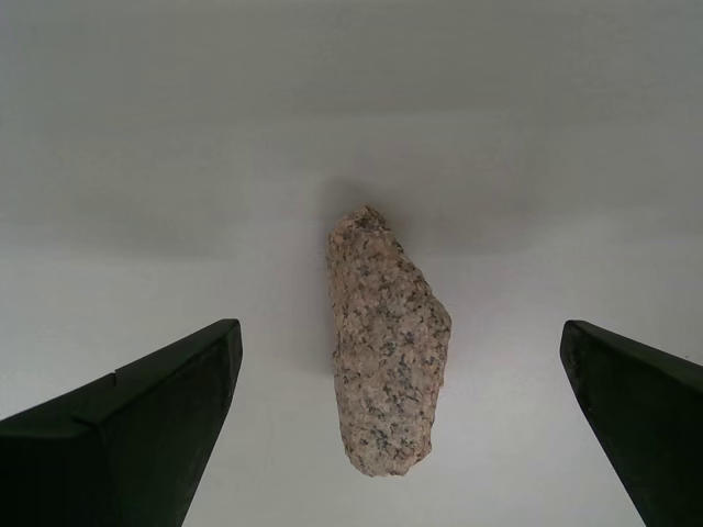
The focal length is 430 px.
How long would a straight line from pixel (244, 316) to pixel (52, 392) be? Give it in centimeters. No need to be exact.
Somewhere around 8 centimeters.
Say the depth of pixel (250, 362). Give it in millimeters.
It's 146 millimeters away.
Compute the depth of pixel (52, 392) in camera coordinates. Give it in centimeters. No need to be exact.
That's 15 centimeters.
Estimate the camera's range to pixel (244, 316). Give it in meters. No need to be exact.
0.14 meters.
